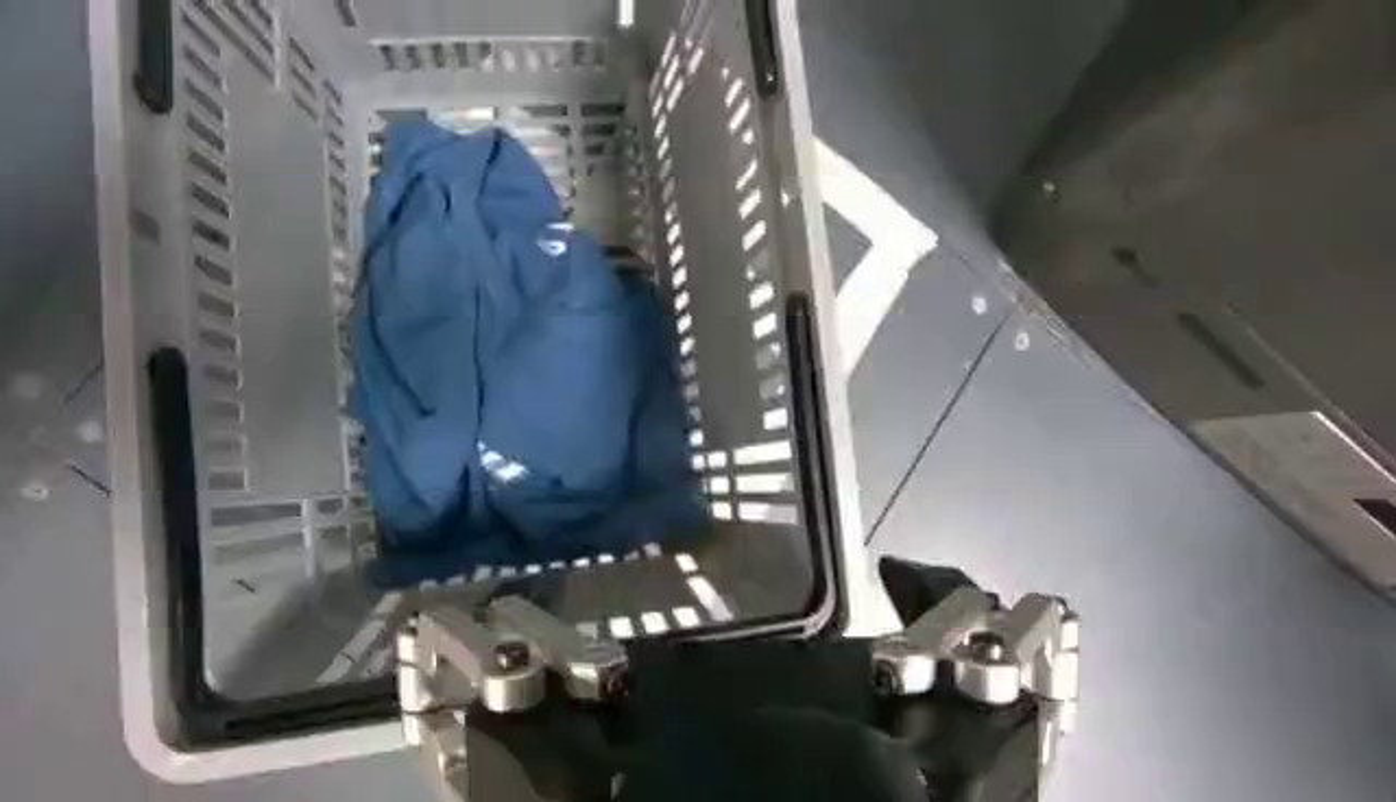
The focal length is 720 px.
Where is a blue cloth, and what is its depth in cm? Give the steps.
Pixel: (513, 349)
Edges: (352, 358), (665, 308)
Span in pixels = √((665 - 352)² + (358 - 308)²) = 317 px
Real span ≈ 21.8 cm
Depth = focal length × real span / span in pixels = 720 × 21.8 / 317 = 49.5 cm
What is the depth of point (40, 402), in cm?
49.4
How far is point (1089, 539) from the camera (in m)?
0.58
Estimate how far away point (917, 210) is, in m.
0.61
